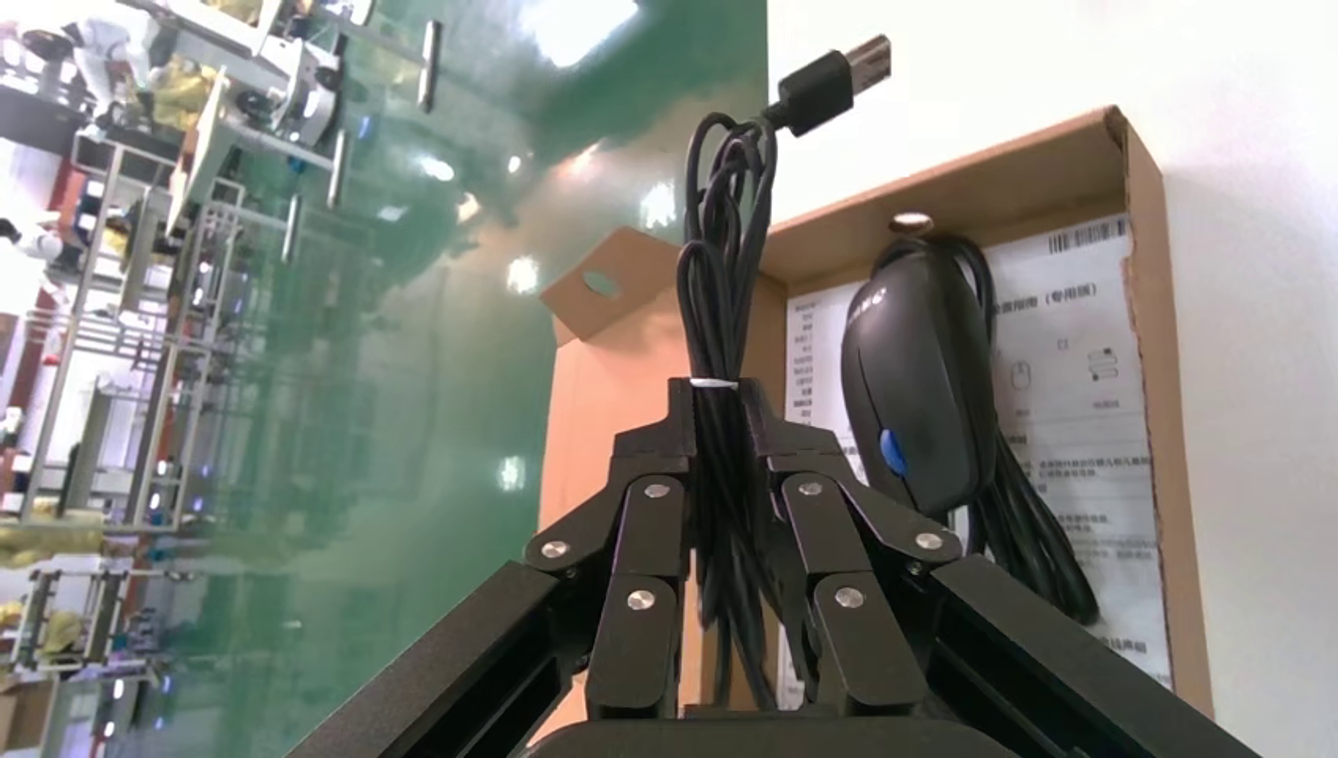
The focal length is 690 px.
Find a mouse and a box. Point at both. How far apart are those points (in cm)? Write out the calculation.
Mouse: pixel (917, 387), depth ≈ 24.9 cm
Box: pixel (1070, 174), depth ≈ 25.1 cm
Offset in the image plane ≈ 9.8 cm
Depth offset = 25.1 - 24.9 = 0.2 cm
Straight-line distance = √(offset in the image plane² + depth offset²) = √(9.8² + 0.2²) = 9.8 cm
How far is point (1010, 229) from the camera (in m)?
0.29
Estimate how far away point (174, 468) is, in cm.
422.1
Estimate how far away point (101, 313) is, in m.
4.18
